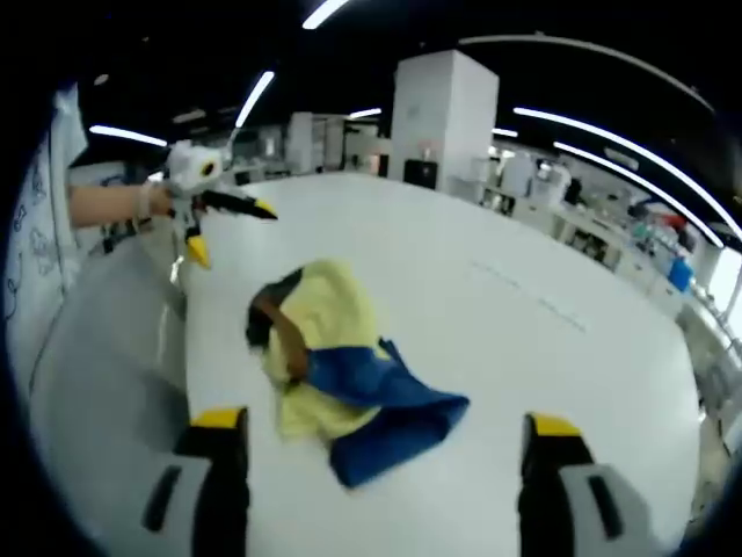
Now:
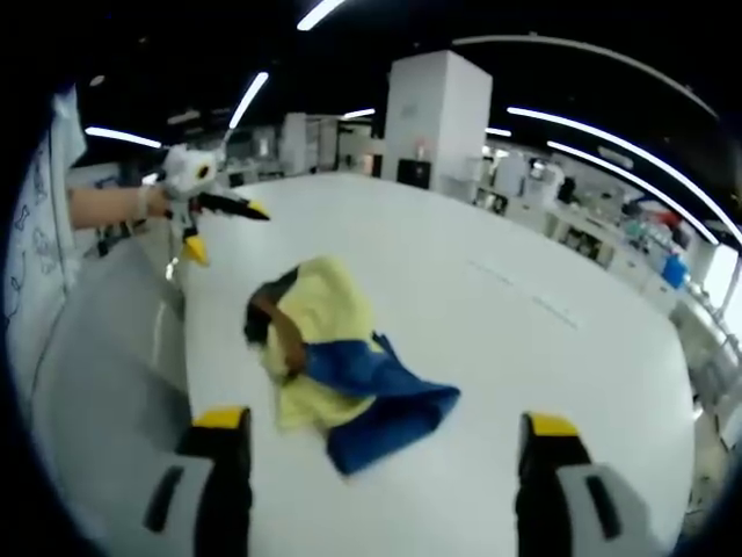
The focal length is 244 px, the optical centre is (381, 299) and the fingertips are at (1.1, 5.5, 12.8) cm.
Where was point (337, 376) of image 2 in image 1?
[341, 385]
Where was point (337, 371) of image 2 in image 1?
[341, 380]
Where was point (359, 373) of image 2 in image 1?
[365, 381]
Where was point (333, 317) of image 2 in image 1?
[337, 322]
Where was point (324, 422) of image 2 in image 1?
[326, 433]
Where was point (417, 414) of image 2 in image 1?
[425, 424]
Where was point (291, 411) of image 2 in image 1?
[293, 420]
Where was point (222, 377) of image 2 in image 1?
[222, 381]
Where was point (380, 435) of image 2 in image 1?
[386, 446]
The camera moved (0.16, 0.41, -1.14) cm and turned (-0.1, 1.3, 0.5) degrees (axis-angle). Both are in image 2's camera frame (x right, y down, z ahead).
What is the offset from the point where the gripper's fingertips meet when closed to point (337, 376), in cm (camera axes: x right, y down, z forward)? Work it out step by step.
In image 1: (341, 385)
Lens distortion: small
Without the rotation = (341, 385) rotated by (0.1, -1.3, -0.5) degrees = (336, 385)
Parallax in y = 385 − 376 = 9 px, too small to triangulate
Depth ≈ 19.7 cm
Right of the camera ≈ -3.7 cm
Down from the camera ≈ 6.6 cm
From the fingertips = (right, down, depth) − fingertips = (-3.7, 6.6, 19.7) − (1.1, 5.5, 12.8) = (-4.8, 1.1, 6.9) cm
Is that point where the fingertips would close? no
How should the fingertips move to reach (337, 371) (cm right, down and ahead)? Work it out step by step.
In image 1: (341, 380)
Lens distortion: small
Without the rotation = (341, 380) rotated by (0.1, -1.3, -0.5) degrees = (336, 380)
Parallax in y = 380 − 371 = 9 px, too small to triangulate
Depth ≈ 20.0 cm
Right of the camera ≈ -3.7 cm
Down from the camera ≈ 6.2 cm
From the fingertips = (right, down, depth) − fingertips = (-3.7, 6.2, 20.0) − (1.1, 5.5, 12.8) = (-4.8, 0.7, 7.2) cm
Is that point where the fingertips would close? no
